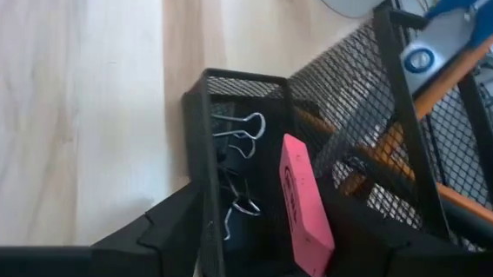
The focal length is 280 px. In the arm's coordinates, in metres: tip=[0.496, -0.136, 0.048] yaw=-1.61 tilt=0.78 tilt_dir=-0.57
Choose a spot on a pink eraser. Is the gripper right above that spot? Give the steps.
Pink eraser: at (306, 204)
Going straight down, the gripper lands at: (256, 188)
Offset right in the picture ≈ 0.002 m
Offset up in the picture ≈ -0.008 m
Picture right, in the arm's axes = (cos(yaw), sin(yaw)) = (cos(-1.61), sin(-1.61)) = (-0.039, -0.999)
Picture up, in the arm's axes = (-sin(yaw), cos(yaw)) = (0.999, -0.039)
Move = offset right * picture right + offset up * picture up = 0.002 * (-0.039, -0.999) + (-0.008) * (0.999, -0.039) = (-0.008, -0.002) m
Target = tip + move = (0.496, -0.136) + (-0.008, -0.002) = (0.488, -0.138) m
Distance to move = sqrt((-0.008)^2 + (-0.002)^2) = 0.008 m
Lined up (within 0.02 m)? 0.008 < 0.02, so yes
